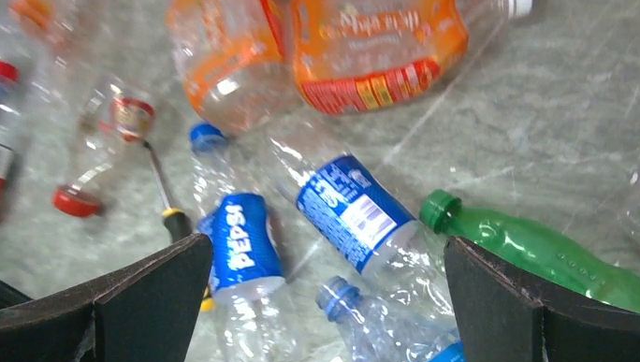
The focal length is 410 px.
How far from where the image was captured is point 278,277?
0.318m

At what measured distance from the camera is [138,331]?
0.099 m

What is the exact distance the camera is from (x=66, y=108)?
49.7 cm

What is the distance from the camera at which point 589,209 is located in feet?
0.937

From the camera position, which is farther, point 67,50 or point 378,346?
point 67,50

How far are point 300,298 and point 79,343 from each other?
275mm

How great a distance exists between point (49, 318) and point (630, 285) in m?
0.271

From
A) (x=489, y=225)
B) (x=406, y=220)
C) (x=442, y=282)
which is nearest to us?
(x=489, y=225)

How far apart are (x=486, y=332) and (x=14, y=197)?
562 mm

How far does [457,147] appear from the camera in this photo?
33.2cm

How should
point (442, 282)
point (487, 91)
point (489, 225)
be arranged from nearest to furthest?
point (489, 225) → point (442, 282) → point (487, 91)

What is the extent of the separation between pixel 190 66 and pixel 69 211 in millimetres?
195

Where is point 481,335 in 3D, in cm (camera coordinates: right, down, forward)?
(4.4, 4.2, 10.6)

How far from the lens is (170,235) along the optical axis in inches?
15.09

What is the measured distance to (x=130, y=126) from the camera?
16.08 inches

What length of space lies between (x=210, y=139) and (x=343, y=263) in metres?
0.170

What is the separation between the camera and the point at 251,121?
1.275 ft

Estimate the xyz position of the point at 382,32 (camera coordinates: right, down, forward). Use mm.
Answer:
(52, -122, 334)

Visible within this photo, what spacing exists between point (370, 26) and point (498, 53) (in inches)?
4.42

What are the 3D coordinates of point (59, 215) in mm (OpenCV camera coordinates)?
(-288, 39, 462)

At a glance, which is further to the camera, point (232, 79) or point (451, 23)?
point (232, 79)

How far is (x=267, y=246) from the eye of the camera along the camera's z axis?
1.072 feet

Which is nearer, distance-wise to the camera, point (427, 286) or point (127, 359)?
point (127, 359)
